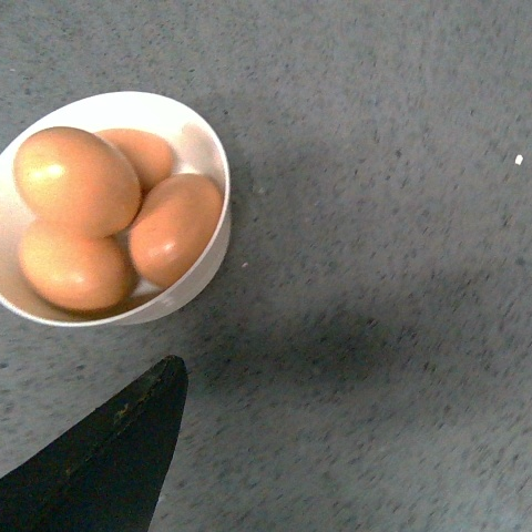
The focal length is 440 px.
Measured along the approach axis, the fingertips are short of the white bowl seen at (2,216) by 11.6 cm.
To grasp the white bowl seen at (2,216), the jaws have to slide left.
